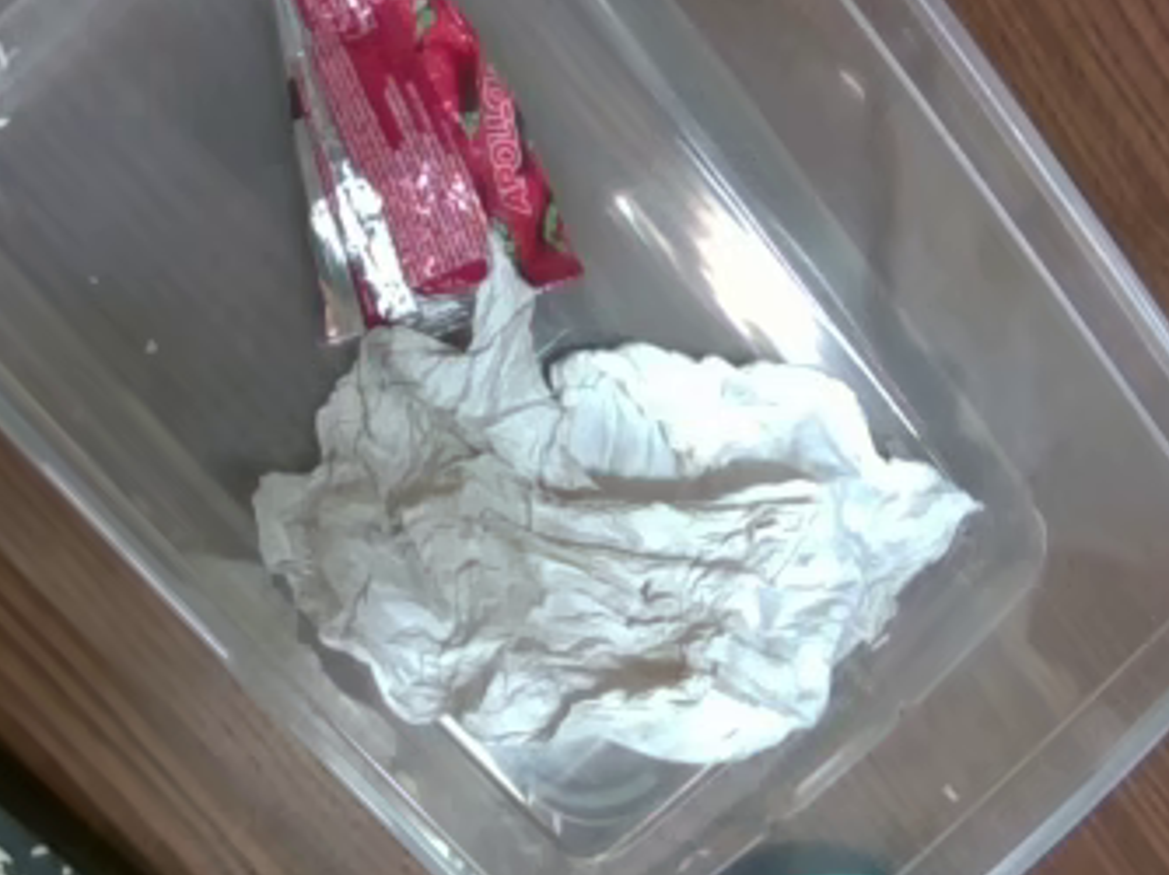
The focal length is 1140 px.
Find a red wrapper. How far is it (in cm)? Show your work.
Location: (428, 180)
Endpoints: (299, 135), (513, 98)
Apparent size = sqrt((513 - 299)^2 + (135 - 98)^2) = 217 px
Actual size: about 5.3 cm
Distance = focal length * actual size / apparent size = 1140 * 5.3 / 217 = 27.8 cm
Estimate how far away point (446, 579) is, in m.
0.289
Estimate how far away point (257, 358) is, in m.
0.307
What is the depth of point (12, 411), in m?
0.205
